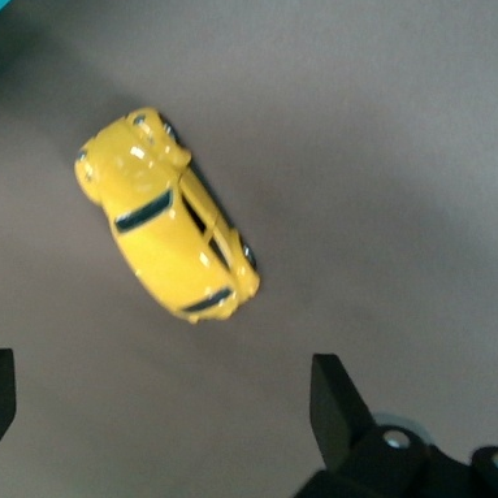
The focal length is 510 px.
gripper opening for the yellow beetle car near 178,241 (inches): 2
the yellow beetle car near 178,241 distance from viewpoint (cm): 22
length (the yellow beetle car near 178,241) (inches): 4
